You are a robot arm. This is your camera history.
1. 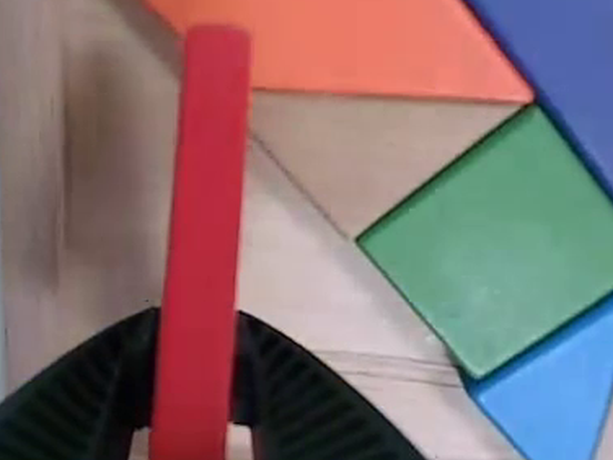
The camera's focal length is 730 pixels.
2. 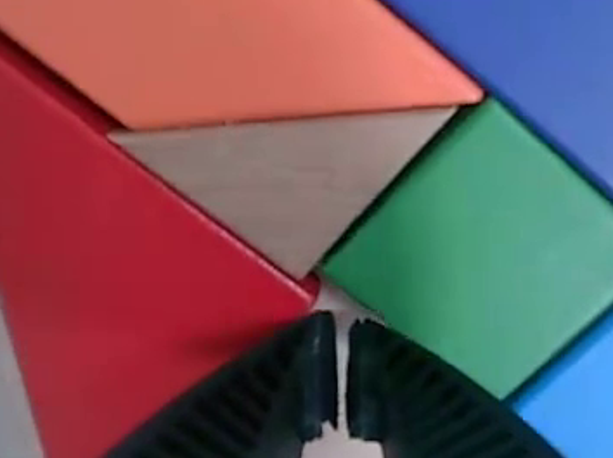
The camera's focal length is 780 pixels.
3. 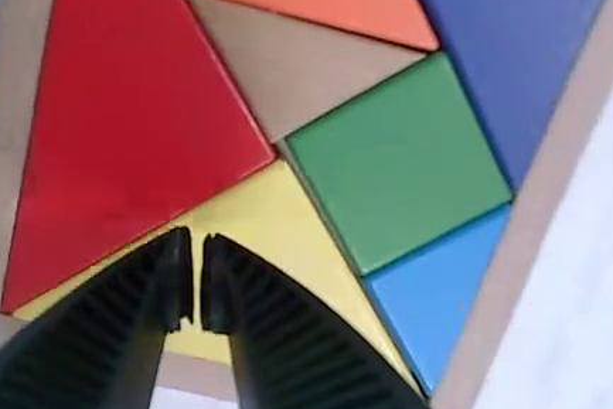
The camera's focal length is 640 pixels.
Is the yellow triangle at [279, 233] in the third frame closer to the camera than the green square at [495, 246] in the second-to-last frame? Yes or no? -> no
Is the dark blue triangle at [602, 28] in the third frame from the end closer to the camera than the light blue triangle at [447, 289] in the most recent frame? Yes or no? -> yes
